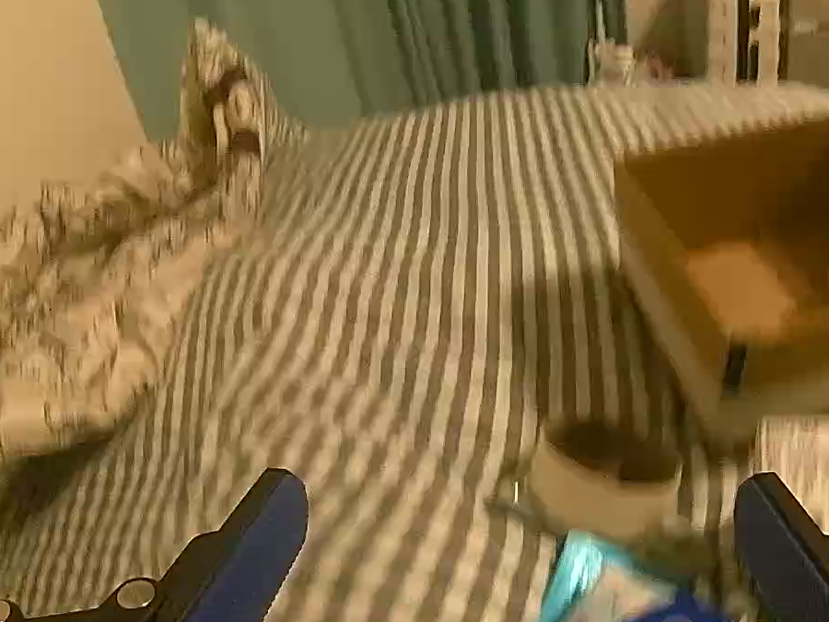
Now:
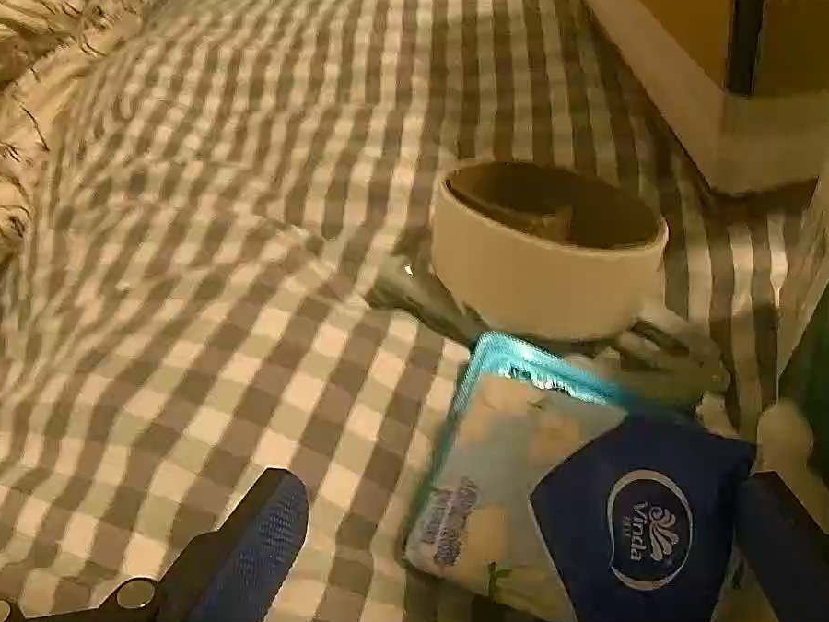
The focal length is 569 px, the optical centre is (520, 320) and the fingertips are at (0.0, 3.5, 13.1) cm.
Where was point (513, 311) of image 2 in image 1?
[585, 520]
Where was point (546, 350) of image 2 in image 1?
[602, 543]
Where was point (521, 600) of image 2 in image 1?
out of view
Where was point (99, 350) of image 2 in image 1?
[320, 536]
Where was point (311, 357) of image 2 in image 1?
[467, 554]
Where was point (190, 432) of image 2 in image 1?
[403, 595]
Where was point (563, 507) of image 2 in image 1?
out of view
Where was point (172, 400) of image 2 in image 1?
[388, 574]
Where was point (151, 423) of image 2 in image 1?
[378, 588]
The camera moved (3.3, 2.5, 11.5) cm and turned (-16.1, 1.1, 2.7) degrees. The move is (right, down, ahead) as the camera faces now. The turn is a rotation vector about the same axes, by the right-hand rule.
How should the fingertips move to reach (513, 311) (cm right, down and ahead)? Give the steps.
Same point in image 1: (585, 520)
Lens distortion: too large to triangulate
Estimated depth ≈ 17.1 cm
Right of the camera = (x - centre x) * depth / focal length = (513 - 520) * 17.1 / 569 = -0.2 cm
Down from the camera = (y - centre y) * depth / focal length = (311 - 320) * 17.1 / 569 = -0.3 cm
From the fingertips = (right, down, depth) - fingertips = (-0.2, -0.3, 17.1) - (0.0, 3.5, 13.1) = (-0.2, -3.8, 4.0) cm
Between the fingers? no
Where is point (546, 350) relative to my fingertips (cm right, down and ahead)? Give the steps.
Same point in image 1: (602, 543)
Lens distortion: too large to triangulate
Estimated depth ≈ 18.2 cm
Right of the camera = (x - centre x) * depth / focal length = (546 - 520) * 18.2 / 569 = 0.8 cm
Down from the camera = (y - centre y) * depth / focal length = (350 - 320) * 18.2 / 569 = 1.0 cm
From the fingertips = (right, down, depth) - fingertips = (0.8, 1.0, 18.2) - (0.0, 3.5, 13.1) = (0.8, -2.5, 5.1) cm
Between the fingers? no
